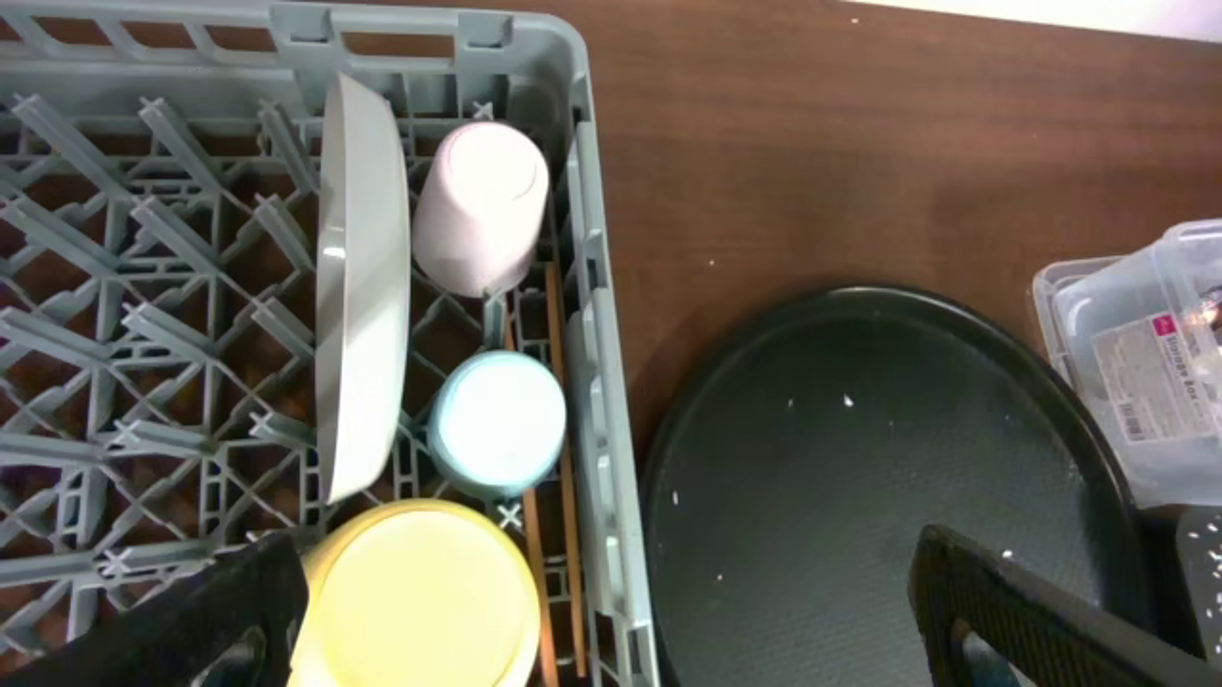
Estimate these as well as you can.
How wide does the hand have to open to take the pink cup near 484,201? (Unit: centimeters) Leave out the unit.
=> 6.3
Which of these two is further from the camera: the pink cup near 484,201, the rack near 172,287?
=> rack
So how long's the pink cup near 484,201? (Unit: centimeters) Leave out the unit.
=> 9.9
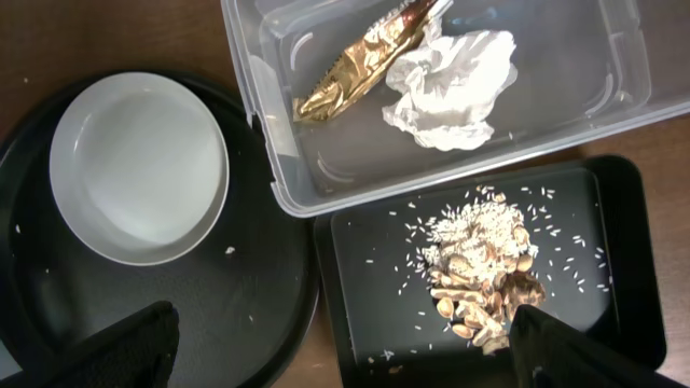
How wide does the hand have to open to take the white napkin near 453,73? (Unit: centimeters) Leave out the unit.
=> 9.3
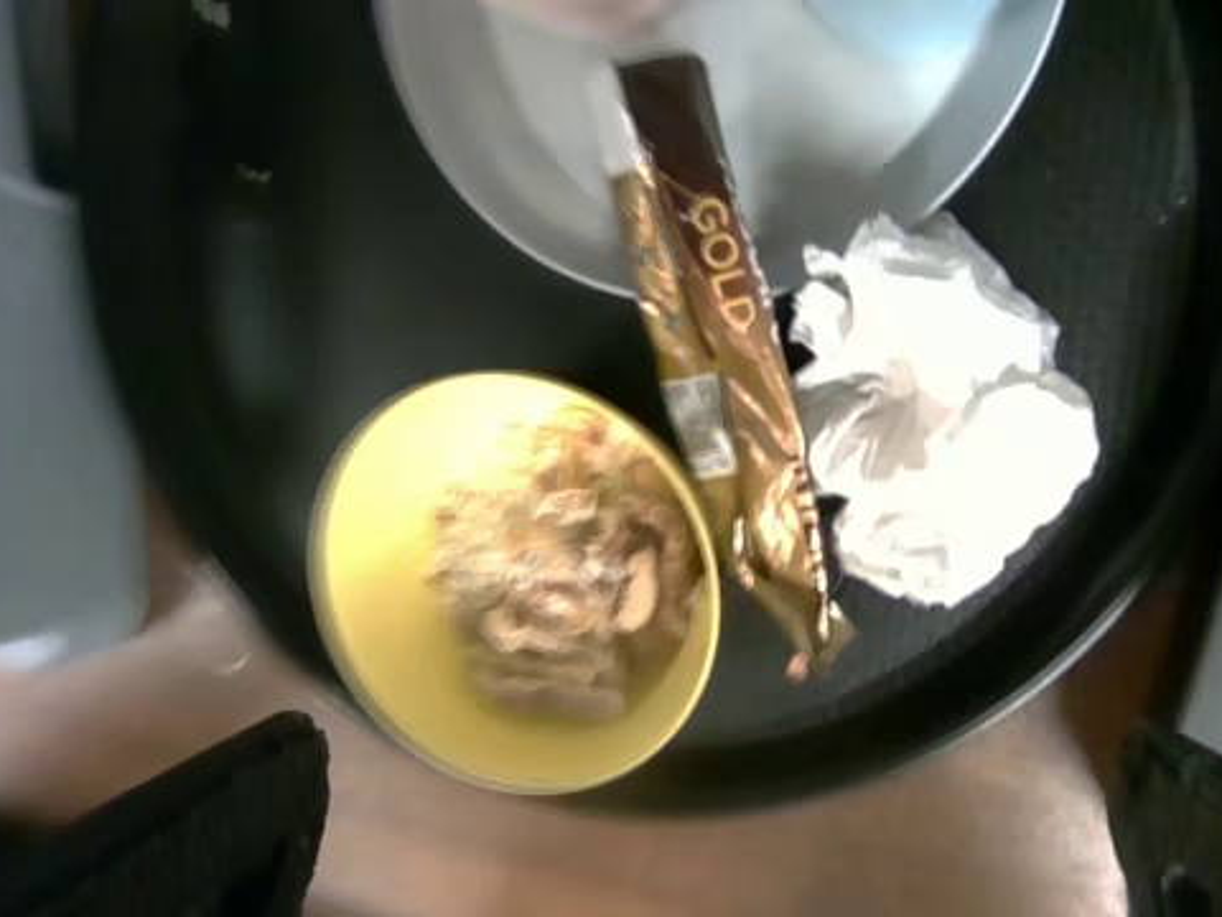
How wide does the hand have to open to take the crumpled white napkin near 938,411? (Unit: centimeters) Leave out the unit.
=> 6.5
